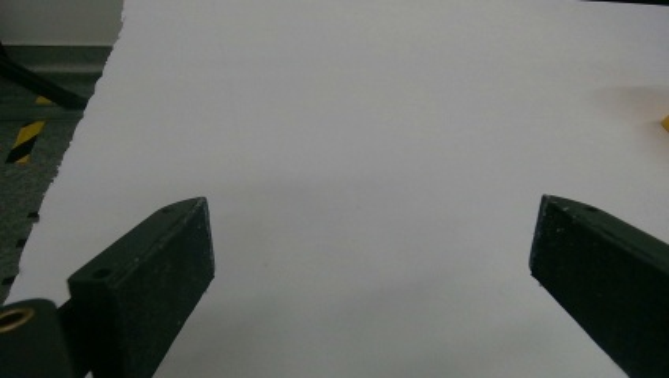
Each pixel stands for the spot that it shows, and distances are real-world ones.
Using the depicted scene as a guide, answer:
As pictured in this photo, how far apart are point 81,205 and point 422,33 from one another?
0.337 metres

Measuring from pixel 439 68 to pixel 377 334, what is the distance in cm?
25.2

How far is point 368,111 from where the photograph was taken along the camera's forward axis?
0.260 m

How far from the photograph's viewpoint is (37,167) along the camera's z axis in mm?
923

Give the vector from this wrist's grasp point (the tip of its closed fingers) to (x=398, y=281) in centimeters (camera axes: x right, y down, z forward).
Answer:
(2.2, 3.8, 5.7)

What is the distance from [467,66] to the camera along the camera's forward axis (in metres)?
0.322

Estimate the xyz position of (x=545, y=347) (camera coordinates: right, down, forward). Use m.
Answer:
(0.097, 0.073, 0.156)

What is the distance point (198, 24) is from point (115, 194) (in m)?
0.205

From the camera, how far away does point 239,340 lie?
0.142 m

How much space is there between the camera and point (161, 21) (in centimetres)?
31.2

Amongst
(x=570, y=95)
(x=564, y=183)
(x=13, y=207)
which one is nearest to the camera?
(x=564, y=183)

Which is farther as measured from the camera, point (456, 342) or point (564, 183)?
point (564, 183)

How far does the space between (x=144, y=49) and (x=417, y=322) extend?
289 millimetres

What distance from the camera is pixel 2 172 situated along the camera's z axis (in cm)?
90.2

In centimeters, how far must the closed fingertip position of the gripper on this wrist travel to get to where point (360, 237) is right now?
7.4

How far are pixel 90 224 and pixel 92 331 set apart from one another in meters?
0.134

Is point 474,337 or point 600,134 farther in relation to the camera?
point 600,134

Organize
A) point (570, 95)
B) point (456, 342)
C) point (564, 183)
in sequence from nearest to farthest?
point (456, 342) < point (564, 183) < point (570, 95)

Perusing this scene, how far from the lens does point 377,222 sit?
0.193 meters

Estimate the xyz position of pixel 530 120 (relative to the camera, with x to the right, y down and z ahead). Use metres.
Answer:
(0.158, -0.056, 0.274)

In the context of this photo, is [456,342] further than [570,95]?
No

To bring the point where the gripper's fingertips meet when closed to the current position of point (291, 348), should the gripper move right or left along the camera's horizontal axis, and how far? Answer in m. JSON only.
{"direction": "left", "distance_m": 0.028}

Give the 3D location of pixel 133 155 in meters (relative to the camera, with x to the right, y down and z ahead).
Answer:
(-0.120, -0.020, 0.203)

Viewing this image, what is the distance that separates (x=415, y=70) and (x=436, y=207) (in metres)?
0.156

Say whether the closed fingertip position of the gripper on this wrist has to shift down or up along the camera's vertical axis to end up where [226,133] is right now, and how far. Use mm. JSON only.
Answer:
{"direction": "up", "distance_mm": 45}

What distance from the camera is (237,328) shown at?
0.146m

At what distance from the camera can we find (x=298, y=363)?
0.140 metres
